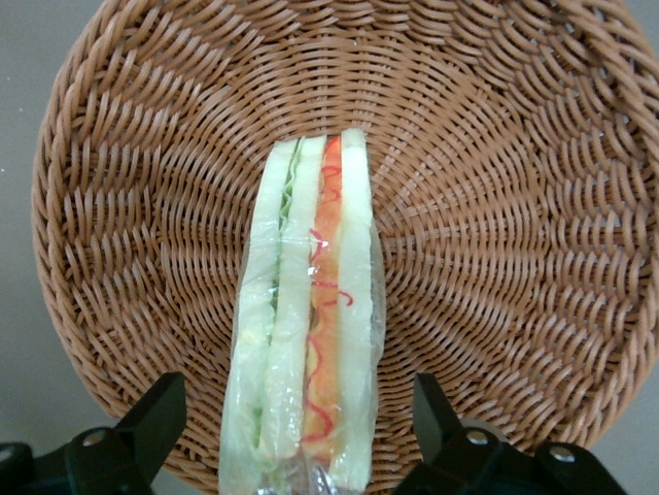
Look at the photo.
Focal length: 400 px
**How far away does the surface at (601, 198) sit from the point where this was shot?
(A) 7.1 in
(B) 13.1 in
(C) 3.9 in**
(A)

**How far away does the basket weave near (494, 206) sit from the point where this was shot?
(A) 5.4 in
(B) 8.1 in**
(B)

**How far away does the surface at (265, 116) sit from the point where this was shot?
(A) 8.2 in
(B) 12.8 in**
(A)

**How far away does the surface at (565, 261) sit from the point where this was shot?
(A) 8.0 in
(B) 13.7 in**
(A)

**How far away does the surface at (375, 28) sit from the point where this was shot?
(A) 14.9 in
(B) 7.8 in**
(B)

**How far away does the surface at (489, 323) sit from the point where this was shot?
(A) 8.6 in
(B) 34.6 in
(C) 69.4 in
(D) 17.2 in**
(A)

